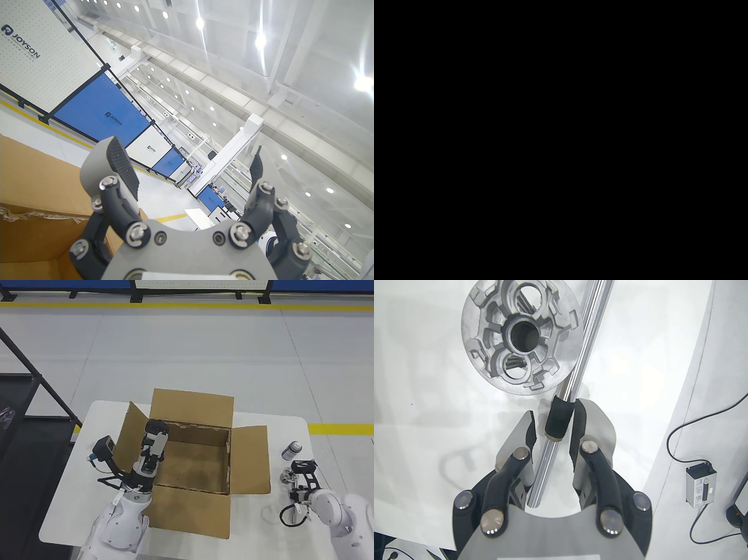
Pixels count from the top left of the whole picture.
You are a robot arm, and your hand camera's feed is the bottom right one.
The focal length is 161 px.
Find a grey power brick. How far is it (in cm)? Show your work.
Location: (699, 482)
Endpoints: (686, 485), (715, 485)
Size in pixels = 715 − 686 = 29 px
Real size ≈ 14.4 cm
Depth = focal length × real size / size in pixels = 161 × 14.4 / 29 = 79.9 cm
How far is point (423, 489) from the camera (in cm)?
19.0
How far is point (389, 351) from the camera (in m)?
0.135
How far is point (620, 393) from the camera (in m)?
0.147
